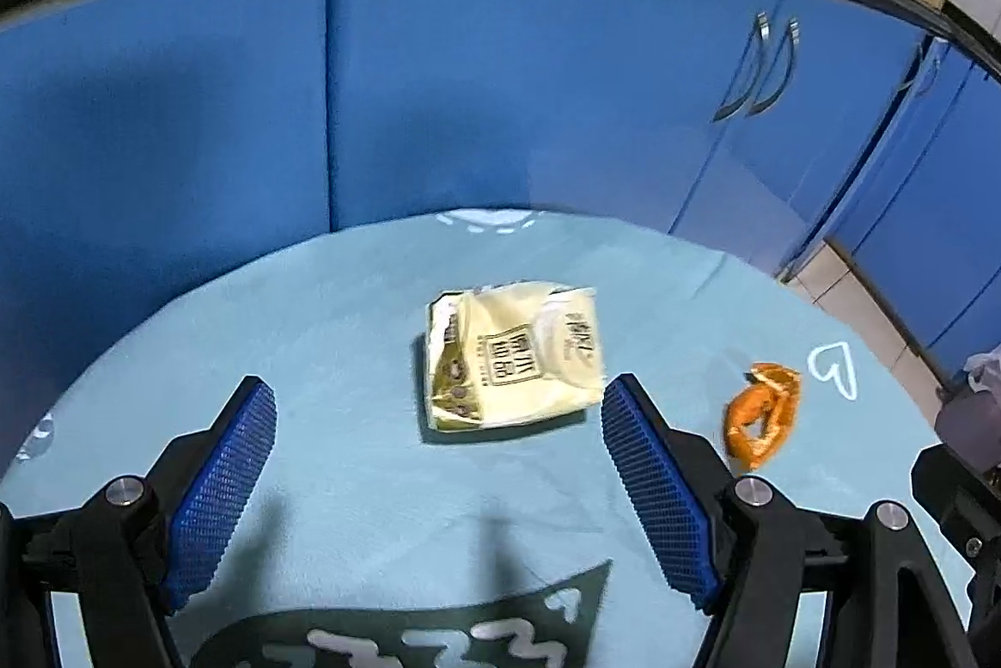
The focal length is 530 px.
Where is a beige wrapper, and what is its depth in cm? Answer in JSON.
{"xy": [508, 352], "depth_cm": 21.3}
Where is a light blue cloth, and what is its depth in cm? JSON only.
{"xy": [369, 511], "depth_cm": 18.5}
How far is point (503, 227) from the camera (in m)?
0.30
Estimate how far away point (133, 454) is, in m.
0.18
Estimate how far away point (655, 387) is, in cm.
23.6
